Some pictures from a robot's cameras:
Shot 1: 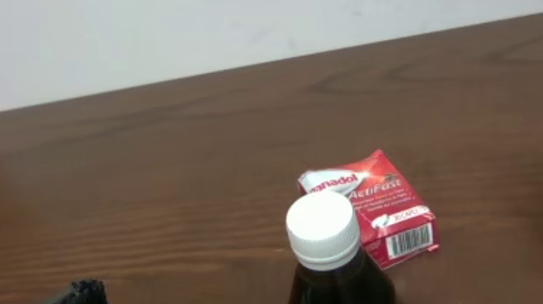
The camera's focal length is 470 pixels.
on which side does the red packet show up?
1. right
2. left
1. right
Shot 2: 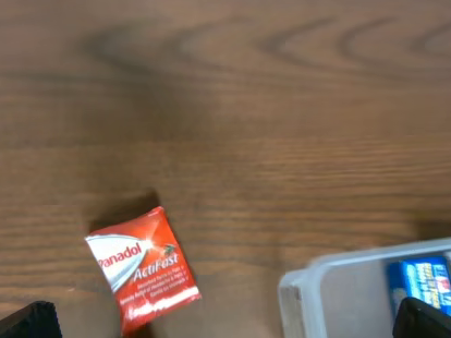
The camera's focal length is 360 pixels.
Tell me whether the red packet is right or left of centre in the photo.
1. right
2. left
2. left
